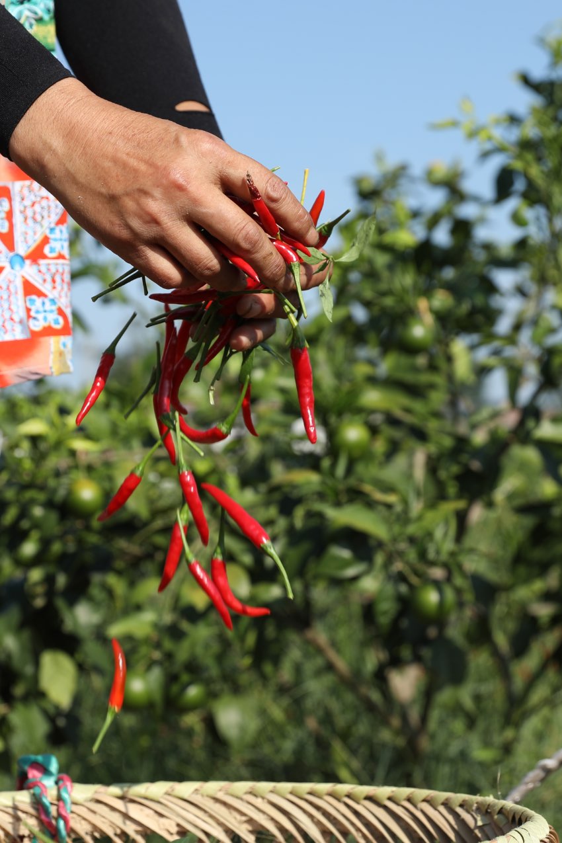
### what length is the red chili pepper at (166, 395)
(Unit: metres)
roughly 0.072 m

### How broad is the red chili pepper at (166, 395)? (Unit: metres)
roughly 0.008 m

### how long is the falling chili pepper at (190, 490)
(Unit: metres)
roughly 0.074 m

